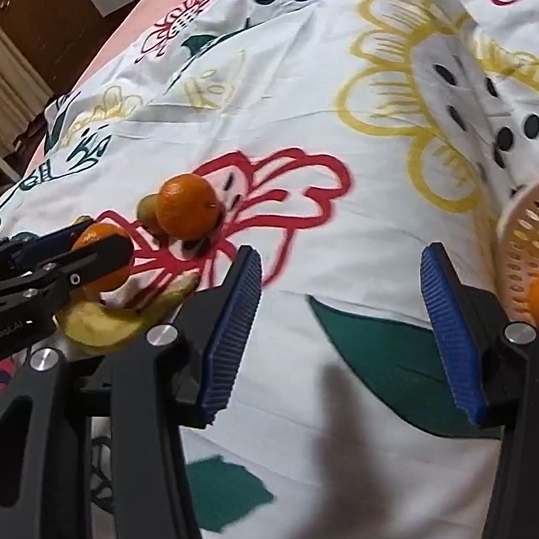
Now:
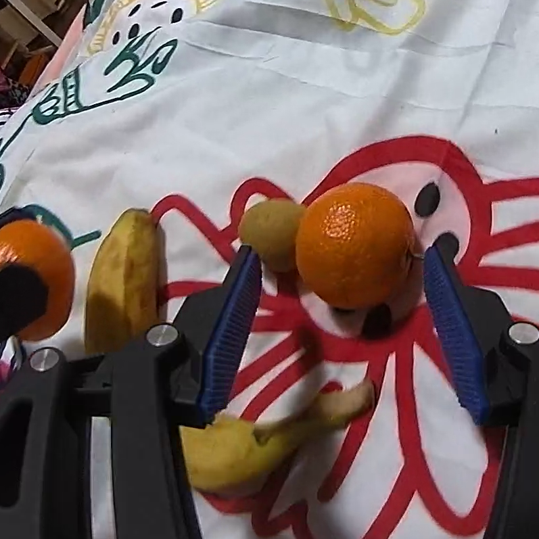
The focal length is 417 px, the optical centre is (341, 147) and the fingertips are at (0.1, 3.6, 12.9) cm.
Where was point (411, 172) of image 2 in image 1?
[222, 172]
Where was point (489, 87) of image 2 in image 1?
[258, 119]
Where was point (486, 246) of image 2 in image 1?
[249, 192]
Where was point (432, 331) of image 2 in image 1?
[225, 241]
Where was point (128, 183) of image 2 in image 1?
[82, 211]
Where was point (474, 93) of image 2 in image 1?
[250, 124]
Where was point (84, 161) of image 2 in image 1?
[55, 203]
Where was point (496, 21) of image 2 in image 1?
[266, 86]
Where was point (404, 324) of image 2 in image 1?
[215, 243]
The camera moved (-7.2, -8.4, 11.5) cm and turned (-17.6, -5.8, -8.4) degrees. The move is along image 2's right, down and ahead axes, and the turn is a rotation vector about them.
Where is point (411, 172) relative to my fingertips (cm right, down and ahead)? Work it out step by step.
In image 1: (222, 172)
Lens distortion: small
Corrected for the turn = (222, 172) rotated by (17.6, 5.8, 8.4) degrees = (270, 28)
Disparity in y = 28 - 172 = -144 px
Pixels from centre = 28 - 147 = -119 px
Depth = (focal length * move down - pixels from centre * move ahead) / disparity = (417 * (-8.4) - (-119) * 11.5) / (-144) = (-3502.8 - (-1368.5)) / (-144) = -2134.3 / (-144) = 14.8 cm
Right of the camera = (x - centre x) * depth / focal length = (411 - 341) * 14.8 / 417 = 2.5 cm
Down from the camera = (y - centre y) * depth / focal length = (172 - 147) * 14.8 / 417 = 0.9 cm
Offset = (right, down, depth) - fingertips = (2.5, 0.9, 14.8) - (0.1, 3.6, 12.9) = (2.4, -2.7, 1.9) cm
Would closing now pinch that exact spot? no
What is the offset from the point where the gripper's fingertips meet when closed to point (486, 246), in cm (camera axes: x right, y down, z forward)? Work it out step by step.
In image 1: (249, 192)
Lens distortion: large, but it has little effect on this depth
Corrected for the turn = (249, 192) rotated by (17.6, 5.8, 8.4) degrees = (295, 52)
Disparity in y = 52 - 246 = -194 px
Pixels from centre = 52 - 147 = -95 px
Depth = (focal length * move down - pixels from centre * move ahead) / disparity = (417 * (-8.4) - (-95) * 11.5) / (-194) = (-3502.8 - (-1092.5)) / (-194) = -2410.3 / (-194) = 12.4 cm
Right of the camera: about 4.6 cm
Down from the camera: about 3.1 cm
Offset = (right, down, depth) - fingertips = (4.6, 3.1, 12.4) - (0.1, 3.6, 12.9) = (4.5, -0.5, -0.5) cm
Would closing now pinch that exact spot? maybe
